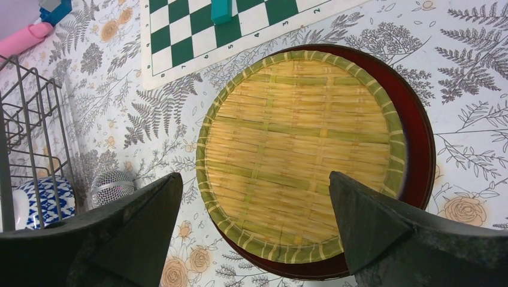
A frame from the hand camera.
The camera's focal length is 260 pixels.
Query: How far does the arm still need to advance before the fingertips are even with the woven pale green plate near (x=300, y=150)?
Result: 6.1 centimeters.
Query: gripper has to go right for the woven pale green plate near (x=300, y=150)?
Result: Yes.
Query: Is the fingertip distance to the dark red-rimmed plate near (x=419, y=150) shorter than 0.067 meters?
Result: No.
